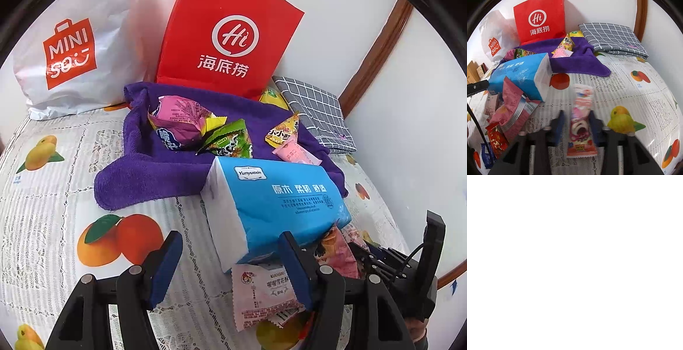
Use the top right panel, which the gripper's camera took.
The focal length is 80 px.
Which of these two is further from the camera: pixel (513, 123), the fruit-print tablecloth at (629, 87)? fruit-print tablecloth at (629, 87)
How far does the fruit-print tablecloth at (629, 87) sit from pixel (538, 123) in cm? 19.6
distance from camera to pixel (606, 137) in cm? 6.4
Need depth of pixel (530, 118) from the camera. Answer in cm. 12.1
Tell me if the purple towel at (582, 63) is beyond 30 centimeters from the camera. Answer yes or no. no
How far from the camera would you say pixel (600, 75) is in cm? 18.3
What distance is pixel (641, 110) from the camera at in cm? 12.5
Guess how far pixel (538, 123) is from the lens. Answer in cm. 11.5
